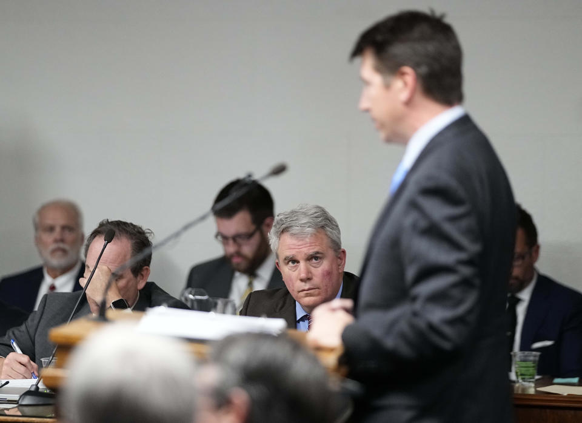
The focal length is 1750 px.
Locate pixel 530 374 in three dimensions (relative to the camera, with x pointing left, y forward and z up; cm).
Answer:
(-100, 727, -68)

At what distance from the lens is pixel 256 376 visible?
2.91m

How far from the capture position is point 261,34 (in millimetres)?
11031

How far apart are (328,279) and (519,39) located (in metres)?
3.96

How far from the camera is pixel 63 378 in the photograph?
368 cm

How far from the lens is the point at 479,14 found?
1062 cm

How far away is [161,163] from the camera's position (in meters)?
11.3

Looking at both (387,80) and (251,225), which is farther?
(251,225)

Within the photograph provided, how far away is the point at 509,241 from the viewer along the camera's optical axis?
3.58 metres

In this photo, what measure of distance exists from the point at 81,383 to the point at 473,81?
327 inches

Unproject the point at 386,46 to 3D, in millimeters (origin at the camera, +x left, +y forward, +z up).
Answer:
(-192, 3520, 332)

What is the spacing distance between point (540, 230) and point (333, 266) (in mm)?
3769

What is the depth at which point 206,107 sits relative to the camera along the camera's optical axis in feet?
36.7

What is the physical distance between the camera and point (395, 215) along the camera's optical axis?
3.39 meters

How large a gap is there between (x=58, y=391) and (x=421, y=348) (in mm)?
1652

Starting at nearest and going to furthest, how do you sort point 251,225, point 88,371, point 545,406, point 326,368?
1. point 88,371
2. point 326,368
3. point 545,406
4. point 251,225

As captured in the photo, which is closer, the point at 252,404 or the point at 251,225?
the point at 252,404

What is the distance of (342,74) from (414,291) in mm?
7674

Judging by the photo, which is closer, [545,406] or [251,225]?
[545,406]

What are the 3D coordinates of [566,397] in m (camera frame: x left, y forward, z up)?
(-1.06, 6.70, -0.71)

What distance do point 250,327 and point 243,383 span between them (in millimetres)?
676

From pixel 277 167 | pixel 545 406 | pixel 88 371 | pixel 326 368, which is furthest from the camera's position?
pixel 545 406

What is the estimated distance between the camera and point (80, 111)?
1137 cm
